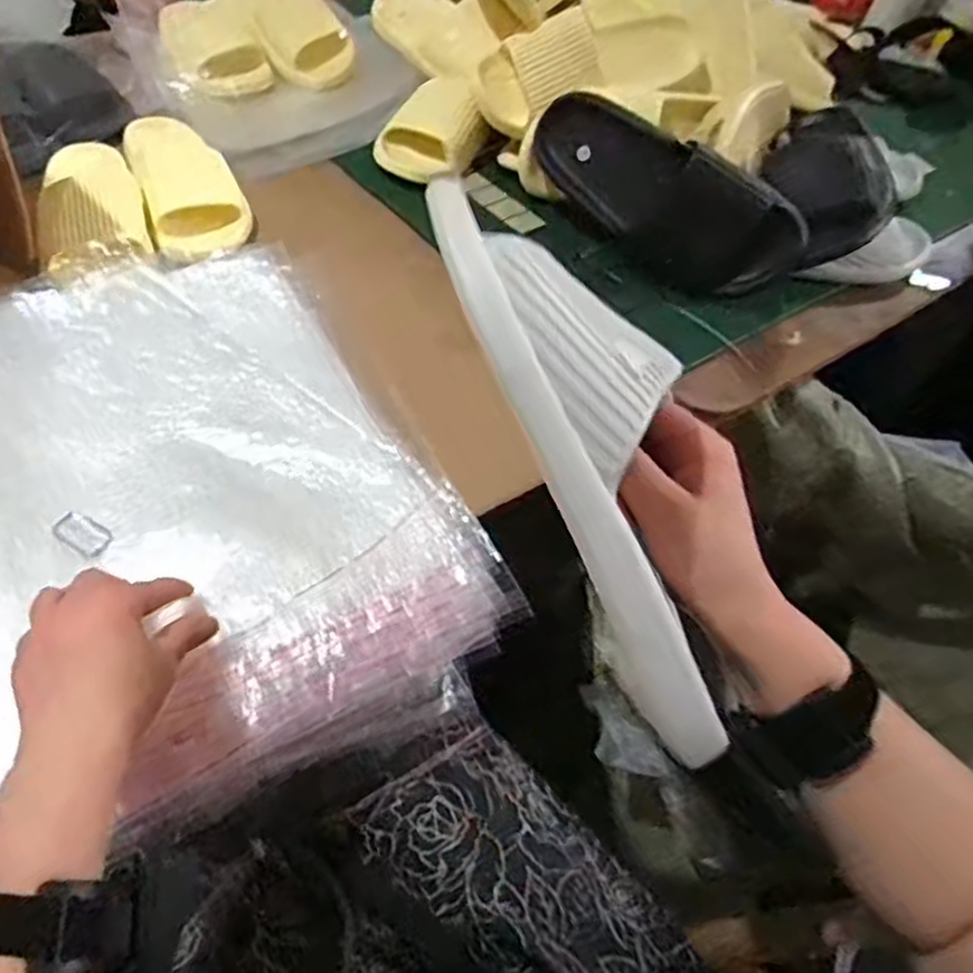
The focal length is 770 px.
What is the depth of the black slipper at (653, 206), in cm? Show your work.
Edge pixels: (539, 120), (789, 271)
Physical size parallel to the image plane ≈ 28.7 cm
Apparent size = √((789 - 539)² + (271 - 120)²) = 292 px
Distance = focal length · physical size / apparent size = 770 · 28.7 / 292 = 75.7 cm
